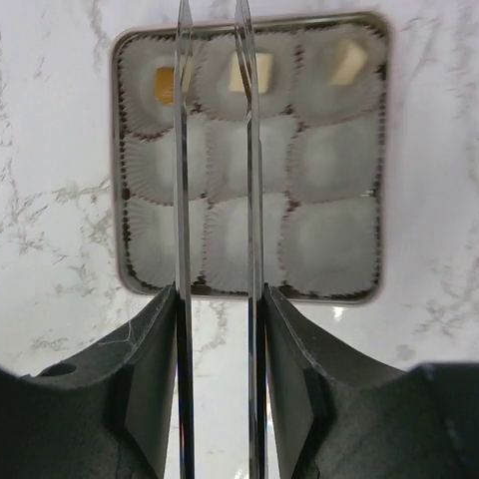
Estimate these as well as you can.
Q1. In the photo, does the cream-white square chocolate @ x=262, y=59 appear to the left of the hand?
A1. Nope

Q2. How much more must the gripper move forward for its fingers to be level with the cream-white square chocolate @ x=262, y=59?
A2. 7.5 inches

